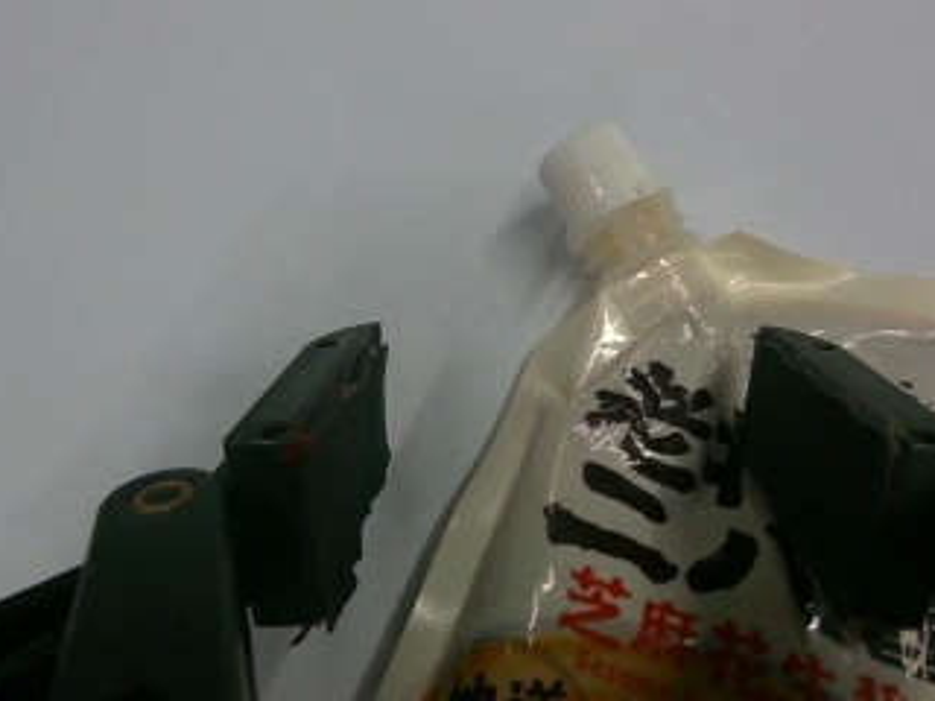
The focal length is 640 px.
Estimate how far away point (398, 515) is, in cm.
10.8
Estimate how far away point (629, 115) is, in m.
0.144
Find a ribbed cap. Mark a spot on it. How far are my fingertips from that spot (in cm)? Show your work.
Where the fingertips would meet: pixel (562, 393), depth ≈ 11.4 cm
Ribbed cap: pixel (597, 176), depth ≈ 11.0 cm
Forward = object depth - fingertip depth = 11.0 - 11.4 = -0.4 cm
Right of the fingertips ≈ 0.6 cm
Down from the fingertips ≈ -3.8 cm
Distance = √(forward² + right² + down²) = √((-0.4)² + 0.6² + (-3.8)²) = 3.9 cm
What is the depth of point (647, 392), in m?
0.102
